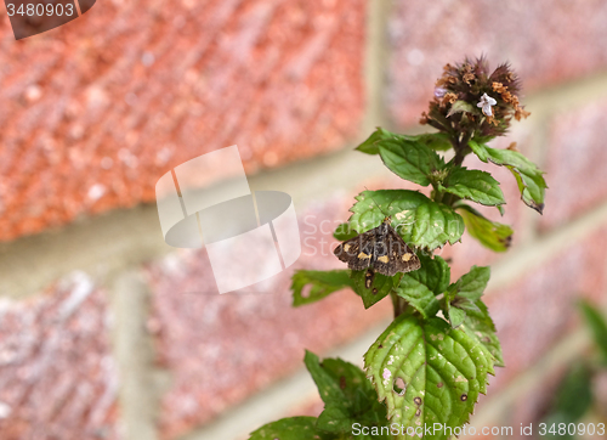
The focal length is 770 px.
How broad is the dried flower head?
That'd be about 2 centimeters.
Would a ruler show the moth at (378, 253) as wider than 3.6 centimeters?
No.
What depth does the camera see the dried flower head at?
Its depth is about 17 centimeters.
